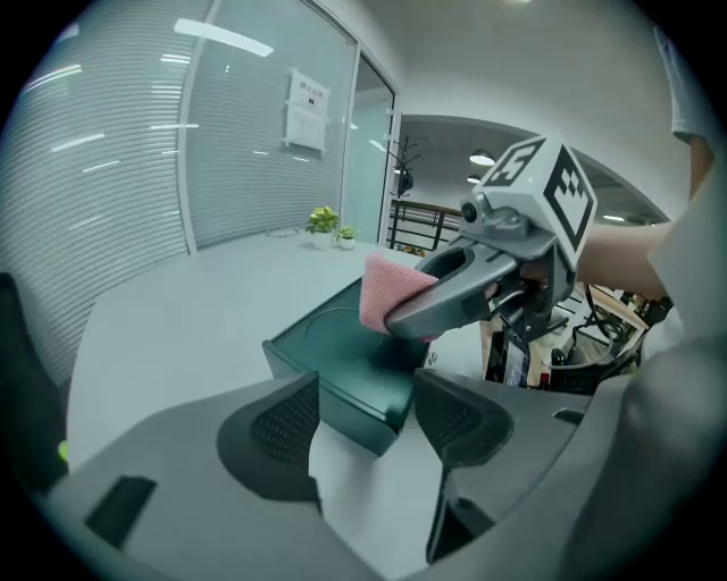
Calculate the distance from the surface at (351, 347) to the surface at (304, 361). 4.4 cm
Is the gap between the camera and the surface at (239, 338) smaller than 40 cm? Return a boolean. true
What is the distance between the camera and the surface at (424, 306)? 11.0 cm
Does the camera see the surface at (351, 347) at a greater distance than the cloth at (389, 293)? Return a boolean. true
